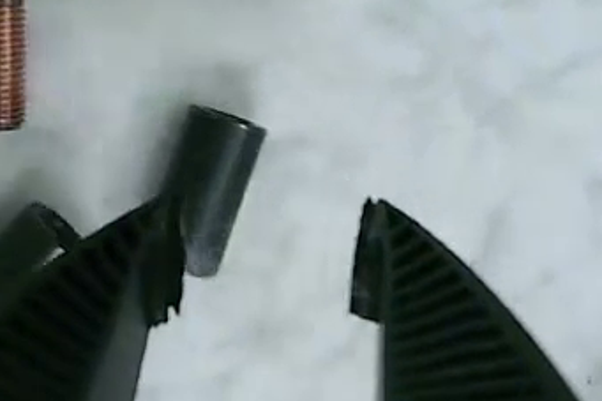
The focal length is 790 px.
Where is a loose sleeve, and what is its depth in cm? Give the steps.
Position in the image: (223, 184)
Opposite edges: (164, 178), (241, 205)
Span in pixels = sqrt((241 - 164)^2 + (205 - 178)^2) = 82 px
Physical span: about 1.7 cm
Depth = focal length * physical span / span in pixels = 790 * 1.7 / 82 = 16.4 cm
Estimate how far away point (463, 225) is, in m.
0.178
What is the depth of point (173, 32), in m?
0.168
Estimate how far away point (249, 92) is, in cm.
17.1
